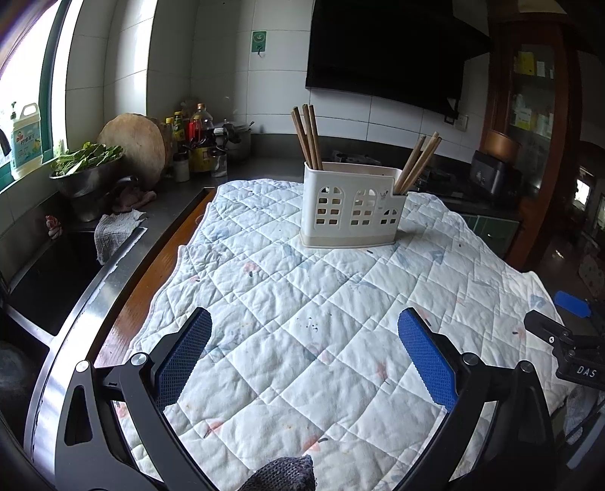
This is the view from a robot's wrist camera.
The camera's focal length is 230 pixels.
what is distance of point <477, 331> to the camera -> Approximately 26.2 cm.
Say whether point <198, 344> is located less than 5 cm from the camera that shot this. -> No.
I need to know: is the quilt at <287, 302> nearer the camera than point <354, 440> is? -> No.
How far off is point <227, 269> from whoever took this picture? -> Approximately 35.2 cm.
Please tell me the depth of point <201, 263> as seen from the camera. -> Approximately 35.4 cm.
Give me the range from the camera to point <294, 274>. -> Approximately 35.5 cm.
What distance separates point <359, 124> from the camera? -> Approximately 111.0 cm.
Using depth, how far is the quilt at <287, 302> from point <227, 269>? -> Approximately 11.7 cm.
